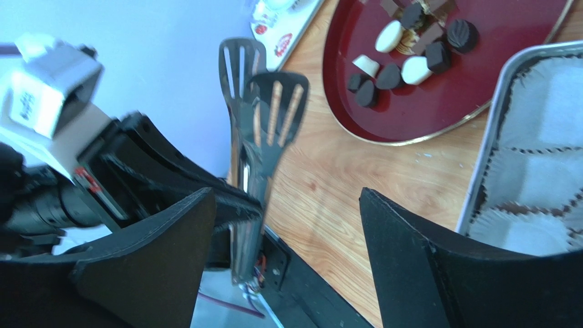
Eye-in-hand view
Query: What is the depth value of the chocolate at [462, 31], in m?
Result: 0.290 m
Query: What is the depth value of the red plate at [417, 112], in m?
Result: 0.336 m
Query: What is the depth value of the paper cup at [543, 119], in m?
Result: 0.218 m
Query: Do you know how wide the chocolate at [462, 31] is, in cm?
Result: 3.4 cm
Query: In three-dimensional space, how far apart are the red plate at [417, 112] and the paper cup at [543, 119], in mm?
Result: 128 mm
